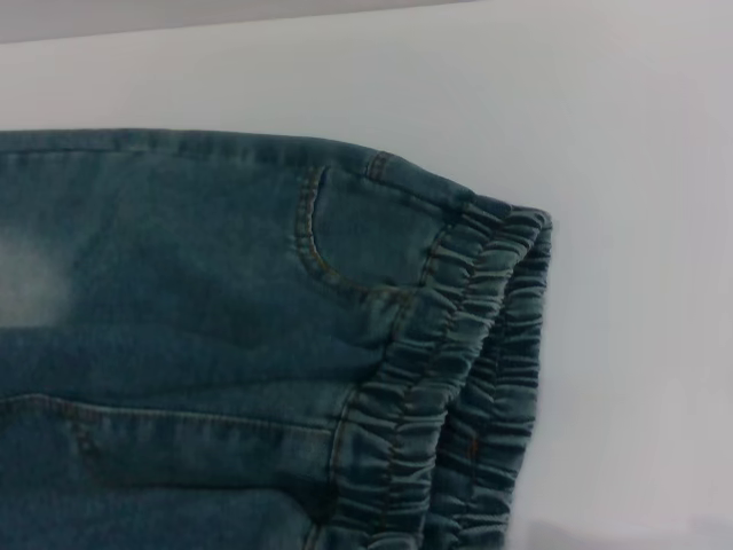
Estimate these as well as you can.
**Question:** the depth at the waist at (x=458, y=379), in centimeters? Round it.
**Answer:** The camera is separated from the waist at (x=458, y=379) by 29 cm.

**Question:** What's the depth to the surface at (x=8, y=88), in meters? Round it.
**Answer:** The surface at (x=8, y=88) has a depth from the camera of 0.51 m.

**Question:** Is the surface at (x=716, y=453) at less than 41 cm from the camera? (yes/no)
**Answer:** yes

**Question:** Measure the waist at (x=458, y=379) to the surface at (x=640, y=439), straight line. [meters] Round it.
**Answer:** Going straight from the waist at (x=458, y=379) to the surface at (x=640, y=439) covers 0.08 m.

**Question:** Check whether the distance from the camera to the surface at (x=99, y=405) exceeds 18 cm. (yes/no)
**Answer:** yes

